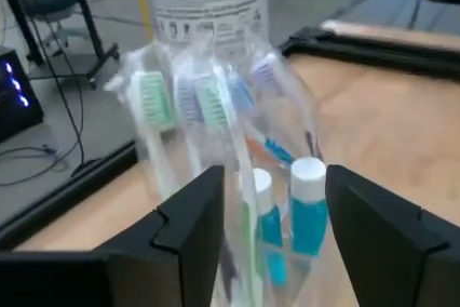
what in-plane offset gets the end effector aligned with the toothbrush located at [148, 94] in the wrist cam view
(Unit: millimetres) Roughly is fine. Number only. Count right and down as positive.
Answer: [-59, -3]
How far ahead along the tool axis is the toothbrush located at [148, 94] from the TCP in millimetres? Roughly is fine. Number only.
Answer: 80
